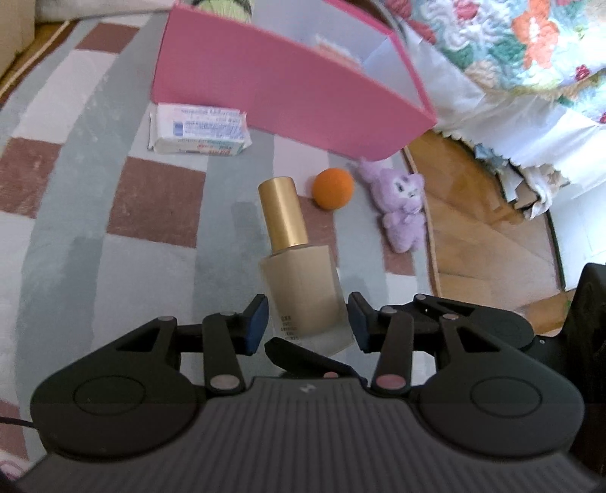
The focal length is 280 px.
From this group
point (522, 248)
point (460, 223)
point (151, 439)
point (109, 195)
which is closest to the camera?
point (151, 439)

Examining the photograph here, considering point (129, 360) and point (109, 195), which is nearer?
point (129, 360)

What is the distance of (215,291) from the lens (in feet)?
0.66

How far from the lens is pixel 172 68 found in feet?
0.62

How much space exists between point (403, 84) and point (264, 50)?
8.69 inches

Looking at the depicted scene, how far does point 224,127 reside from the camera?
0.23m

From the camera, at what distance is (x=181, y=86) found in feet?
0.69

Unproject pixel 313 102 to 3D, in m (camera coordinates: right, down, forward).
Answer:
(0.009, -0.128, 0.249)

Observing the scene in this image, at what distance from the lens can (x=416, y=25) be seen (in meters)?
0.33

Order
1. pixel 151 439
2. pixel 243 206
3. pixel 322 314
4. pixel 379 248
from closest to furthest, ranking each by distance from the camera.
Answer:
pixel 151 439, pixel 322 314, pixel 243 206, pixel 379 248

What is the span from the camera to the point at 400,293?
0.999 ft

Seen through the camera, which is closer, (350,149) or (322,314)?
(322,314)

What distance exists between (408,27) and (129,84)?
40.6 cm

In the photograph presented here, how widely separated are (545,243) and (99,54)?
1.74 meters

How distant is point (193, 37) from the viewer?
164 mm

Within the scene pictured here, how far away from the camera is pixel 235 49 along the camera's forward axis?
0.18 meters

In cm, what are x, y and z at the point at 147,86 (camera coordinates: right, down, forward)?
(-16.0, -15.3, 22.5)

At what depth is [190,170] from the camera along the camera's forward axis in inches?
8.80

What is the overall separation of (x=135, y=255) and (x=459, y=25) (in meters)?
0.51

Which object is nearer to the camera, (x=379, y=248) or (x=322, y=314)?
(x=322, y=314)

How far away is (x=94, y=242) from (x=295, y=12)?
0.38 metres

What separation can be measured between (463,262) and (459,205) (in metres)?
0.13

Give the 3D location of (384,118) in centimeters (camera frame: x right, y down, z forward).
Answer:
(8.4, -12.4, 27.0)
